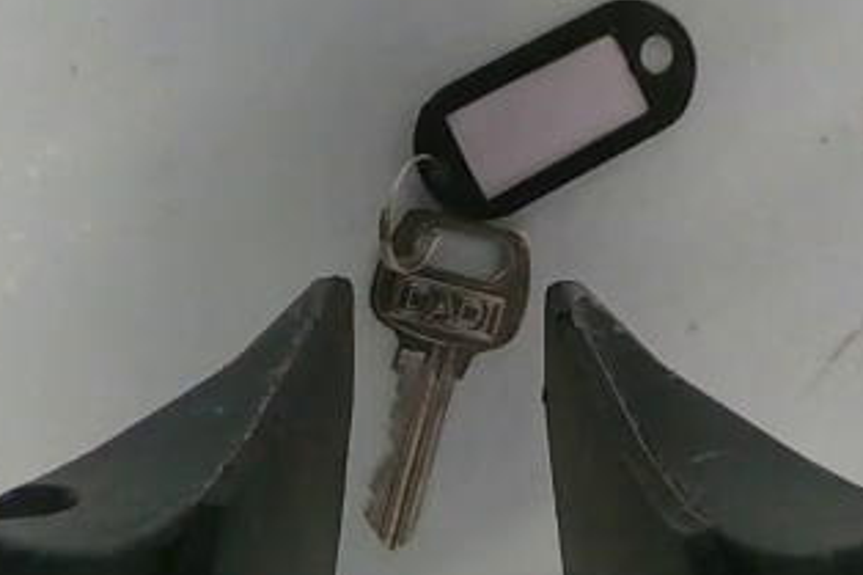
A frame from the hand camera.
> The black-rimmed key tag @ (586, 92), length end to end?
4.7 cm.
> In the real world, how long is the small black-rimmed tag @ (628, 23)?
4.7 cm.
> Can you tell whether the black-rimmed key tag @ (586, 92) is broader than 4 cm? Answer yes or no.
No.
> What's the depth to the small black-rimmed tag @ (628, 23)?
16.7 cm.
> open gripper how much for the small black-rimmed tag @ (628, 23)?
2.2 cm.
